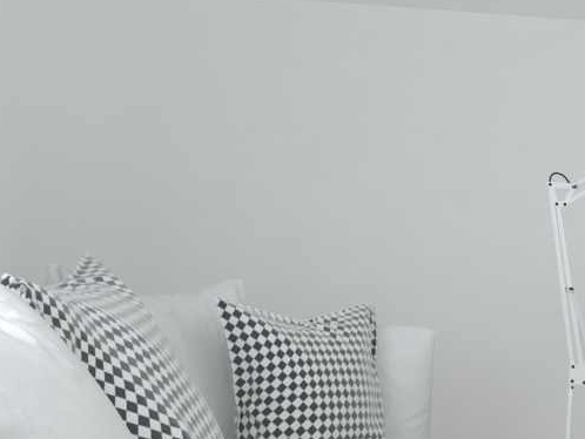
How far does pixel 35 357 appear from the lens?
1028 mm

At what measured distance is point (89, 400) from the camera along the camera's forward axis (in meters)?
1.07

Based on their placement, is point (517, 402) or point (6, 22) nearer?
point (6, 22)

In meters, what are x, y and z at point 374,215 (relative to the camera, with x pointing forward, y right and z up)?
(2.97, 0.23, 0.01)

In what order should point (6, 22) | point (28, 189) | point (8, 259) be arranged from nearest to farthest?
1. point (6, 22)
2. point (8, 259)
3. point (28, 189)

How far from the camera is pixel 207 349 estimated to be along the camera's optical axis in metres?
2.02

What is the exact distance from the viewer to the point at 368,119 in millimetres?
2968

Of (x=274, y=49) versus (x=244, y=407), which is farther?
(x=274, y=49)

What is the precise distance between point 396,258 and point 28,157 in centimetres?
107

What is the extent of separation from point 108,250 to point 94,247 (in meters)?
0.04

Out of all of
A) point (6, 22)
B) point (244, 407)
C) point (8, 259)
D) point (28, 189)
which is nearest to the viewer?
point (244, 407)

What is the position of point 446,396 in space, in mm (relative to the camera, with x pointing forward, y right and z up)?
(2971, 438, -501)

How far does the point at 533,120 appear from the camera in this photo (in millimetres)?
2988

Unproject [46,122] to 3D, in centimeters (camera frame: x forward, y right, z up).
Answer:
(293, -69, 27)

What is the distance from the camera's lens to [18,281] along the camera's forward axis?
1297 mm

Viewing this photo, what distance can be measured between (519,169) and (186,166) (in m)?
0.95

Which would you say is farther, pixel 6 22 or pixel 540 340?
pixel 540 340

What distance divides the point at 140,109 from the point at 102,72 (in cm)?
15

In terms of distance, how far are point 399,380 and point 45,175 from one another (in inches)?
49.0

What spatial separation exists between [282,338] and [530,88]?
4.49 feet

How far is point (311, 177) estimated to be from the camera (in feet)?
9.71

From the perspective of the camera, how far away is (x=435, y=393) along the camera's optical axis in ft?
9.74

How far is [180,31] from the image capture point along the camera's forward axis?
9.67 feet
